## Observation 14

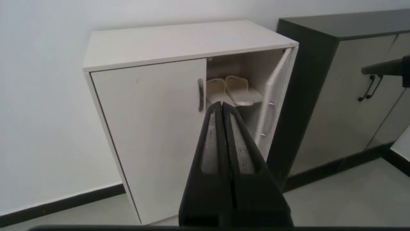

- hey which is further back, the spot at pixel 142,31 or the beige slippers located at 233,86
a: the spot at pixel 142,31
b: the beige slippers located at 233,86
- b
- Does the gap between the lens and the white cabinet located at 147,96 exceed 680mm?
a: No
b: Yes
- a
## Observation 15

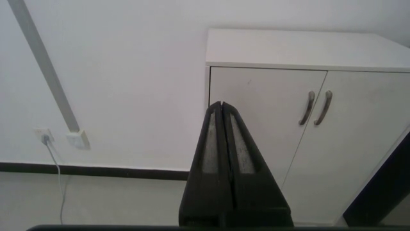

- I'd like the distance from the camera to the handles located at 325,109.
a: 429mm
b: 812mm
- a
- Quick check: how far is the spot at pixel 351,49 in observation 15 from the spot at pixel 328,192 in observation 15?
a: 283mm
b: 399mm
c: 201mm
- b
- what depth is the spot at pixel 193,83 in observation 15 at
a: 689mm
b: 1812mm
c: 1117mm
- a
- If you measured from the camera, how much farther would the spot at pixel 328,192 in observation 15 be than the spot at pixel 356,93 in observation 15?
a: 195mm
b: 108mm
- a
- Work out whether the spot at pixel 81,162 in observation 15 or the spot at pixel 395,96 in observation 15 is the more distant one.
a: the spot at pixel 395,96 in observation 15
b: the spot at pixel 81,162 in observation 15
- b
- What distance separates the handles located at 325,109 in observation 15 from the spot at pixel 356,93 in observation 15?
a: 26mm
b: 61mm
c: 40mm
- b
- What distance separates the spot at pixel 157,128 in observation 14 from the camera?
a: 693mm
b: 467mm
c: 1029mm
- b
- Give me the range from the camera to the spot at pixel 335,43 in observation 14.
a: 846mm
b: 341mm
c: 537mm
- c
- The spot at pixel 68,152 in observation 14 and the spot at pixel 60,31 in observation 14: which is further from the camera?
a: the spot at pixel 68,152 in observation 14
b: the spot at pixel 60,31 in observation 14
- a
